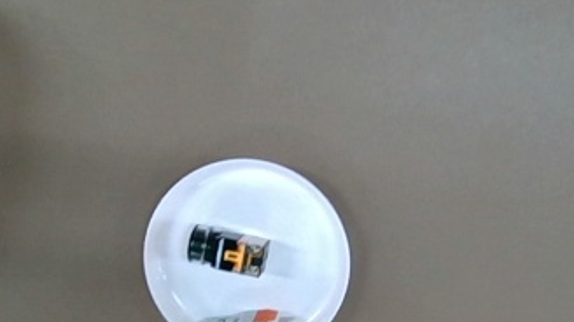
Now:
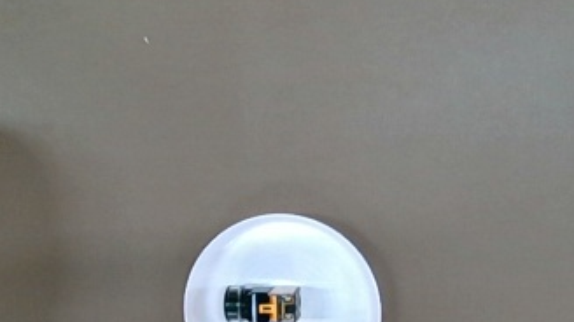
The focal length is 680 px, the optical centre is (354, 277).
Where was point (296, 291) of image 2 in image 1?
[266, 244]
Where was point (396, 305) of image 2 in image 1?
[363, 278]
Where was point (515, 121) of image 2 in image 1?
[524, 119]
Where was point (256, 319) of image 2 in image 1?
[219, 264]
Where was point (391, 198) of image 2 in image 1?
[382, 169]
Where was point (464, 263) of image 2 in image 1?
[441, 251]
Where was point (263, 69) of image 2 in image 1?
[279, 5]
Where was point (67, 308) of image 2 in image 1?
[19, 211]
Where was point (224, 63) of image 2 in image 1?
out of view
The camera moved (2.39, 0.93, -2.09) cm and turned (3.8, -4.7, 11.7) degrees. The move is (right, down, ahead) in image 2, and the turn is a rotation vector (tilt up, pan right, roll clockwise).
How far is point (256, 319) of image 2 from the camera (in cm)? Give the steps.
Same point in image 1: (219, 264)
Lens distortion: small
With the camera's turn undone = (219, 264) rotated by (-3.8, 4.7, -11.7) degrees = (280, 330)
Disparity in x = 280 - 256 = 24 px
Pixels from centre = 280 - 354 = -74 px
Depth = (focal length · move right - pixels from centre · move ahead) / disparity = (680 · 2.39 - (-74) · (-2.09)) / 24 = (1625.2 - 154.66) / 24 = 1470.54 / 24 = 61.3 cm
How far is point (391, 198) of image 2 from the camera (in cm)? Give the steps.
Same point in image 1: (382, 169)
Lens distortion: small
With the camera's turn undone = (382, 169) rotated by (-3.8, 4.7, -11.7) degrees = (419, 205)
Disparity in x = 419 - 391 = 28 px
Pixels from centre = 419 - 354 = 65 px
Depth = (focal length · move right - pixels from centre · move ahead) / disparity = (680 · 2.39 - 65 · (-2.09)) / 28 = (1625.2 - (-135.85)) / 28 = 1761.05 / 28 = 62.9 cm
